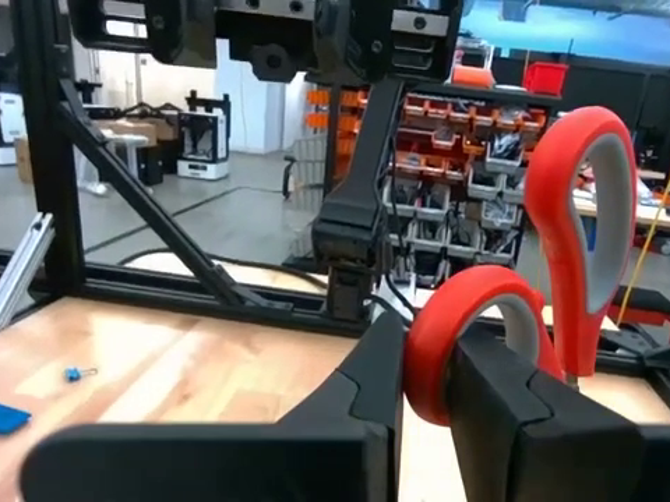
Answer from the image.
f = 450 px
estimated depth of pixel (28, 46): 0.500 metres
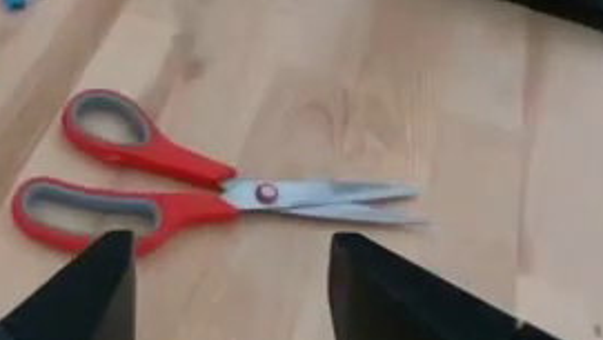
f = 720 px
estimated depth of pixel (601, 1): 0.486 metres
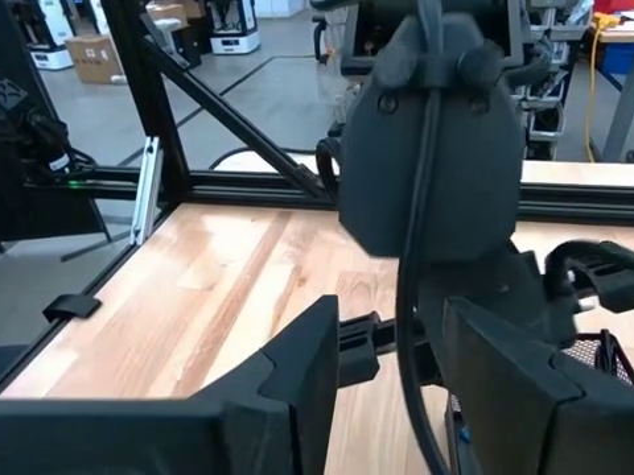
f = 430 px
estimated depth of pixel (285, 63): 4.577 metres
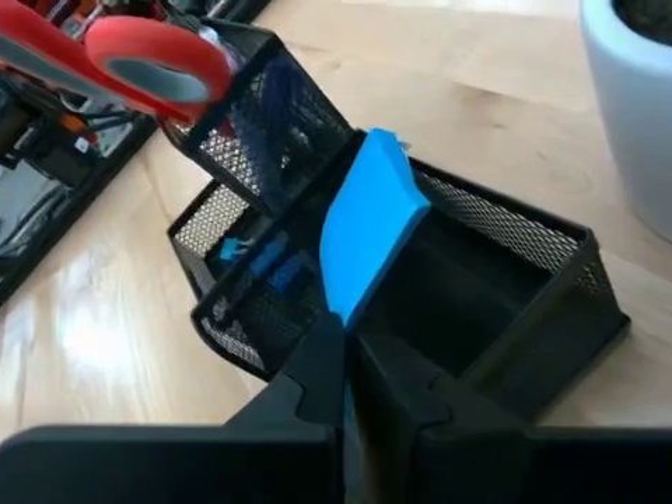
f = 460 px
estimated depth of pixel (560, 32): 0.226 metres
